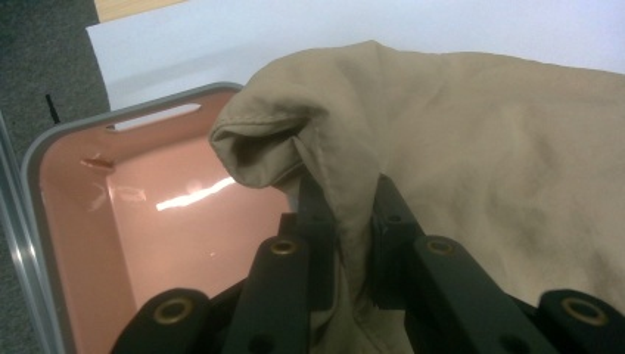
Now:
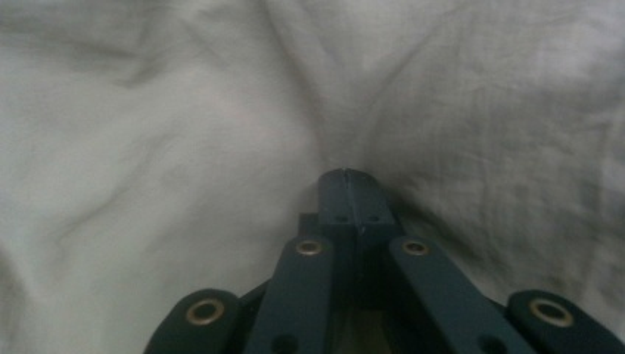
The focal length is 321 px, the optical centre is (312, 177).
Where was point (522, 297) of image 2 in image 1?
on the gripper
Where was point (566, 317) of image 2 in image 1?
on the gripper
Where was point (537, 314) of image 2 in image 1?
on the gripper
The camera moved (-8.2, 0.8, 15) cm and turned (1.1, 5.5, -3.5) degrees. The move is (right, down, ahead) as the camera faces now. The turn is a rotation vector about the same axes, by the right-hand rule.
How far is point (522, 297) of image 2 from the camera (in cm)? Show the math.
Same point in image 1: it moves with the camera, so can't triangulate
Depth by eye ≈ 6.1 cm
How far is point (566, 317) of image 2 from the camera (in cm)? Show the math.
Same point in image 1: it moves with the camera, so can't triangulate
Depth by eye ≈ 5.6 cm
